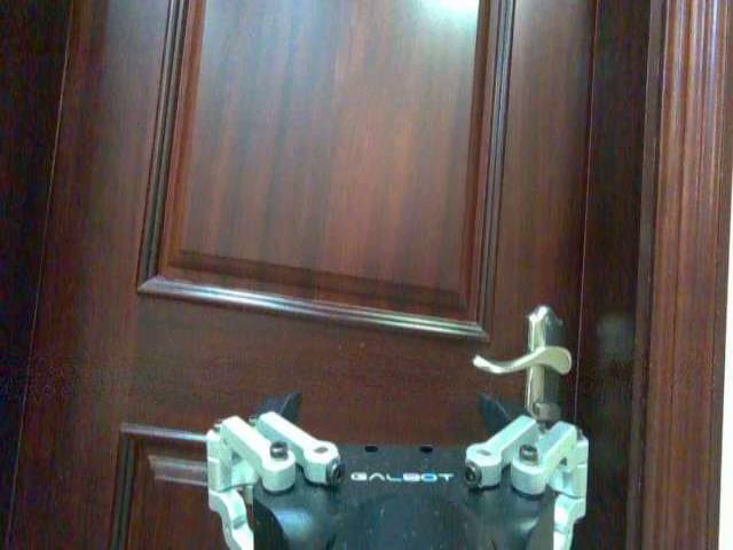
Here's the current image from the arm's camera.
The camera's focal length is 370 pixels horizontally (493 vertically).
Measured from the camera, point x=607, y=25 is 0.47 metres away.
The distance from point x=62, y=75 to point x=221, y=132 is 0.19 metres.
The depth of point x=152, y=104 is 0.46 metres.
